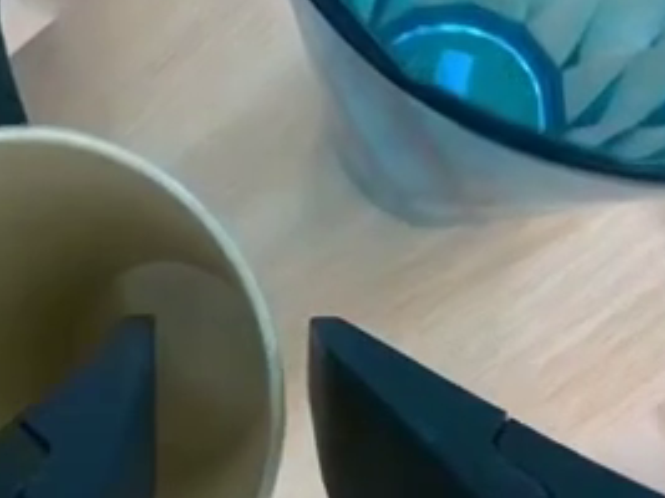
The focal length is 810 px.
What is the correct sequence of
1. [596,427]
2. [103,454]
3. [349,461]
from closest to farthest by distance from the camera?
[103,454] → [349,461] → [596,427]

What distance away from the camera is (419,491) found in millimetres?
77

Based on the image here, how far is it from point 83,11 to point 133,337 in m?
0.182

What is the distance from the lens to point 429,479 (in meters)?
0.075

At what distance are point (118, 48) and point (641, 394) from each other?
0.587ft

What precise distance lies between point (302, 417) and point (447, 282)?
56 millimetres

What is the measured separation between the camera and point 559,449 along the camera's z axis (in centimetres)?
7.7

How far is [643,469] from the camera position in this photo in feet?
1.247

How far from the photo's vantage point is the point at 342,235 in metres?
0.239

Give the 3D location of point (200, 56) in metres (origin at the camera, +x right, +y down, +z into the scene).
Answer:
(-0.040, -0.059, 0.243)

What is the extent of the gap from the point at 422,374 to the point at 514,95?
164 mm

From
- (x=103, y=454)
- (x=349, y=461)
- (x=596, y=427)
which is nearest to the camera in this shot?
(x=103, y=454)

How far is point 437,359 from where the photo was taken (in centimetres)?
23.7

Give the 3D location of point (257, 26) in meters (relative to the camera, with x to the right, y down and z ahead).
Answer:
(-0.023, -0.068, 0.244)

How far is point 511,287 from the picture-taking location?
24.0 cm

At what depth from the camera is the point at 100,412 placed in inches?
2.88

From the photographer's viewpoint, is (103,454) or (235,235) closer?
(103,454)

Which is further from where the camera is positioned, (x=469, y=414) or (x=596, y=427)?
(x=596, y=427)

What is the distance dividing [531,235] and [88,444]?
19.1 cm

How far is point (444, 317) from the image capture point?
238 millimetres

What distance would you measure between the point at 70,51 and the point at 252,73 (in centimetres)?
5.8

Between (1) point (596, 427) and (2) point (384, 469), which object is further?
(1) point (596, 427)

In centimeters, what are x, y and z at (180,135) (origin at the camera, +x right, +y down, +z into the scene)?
(-4.6, -3.4, 24.1)
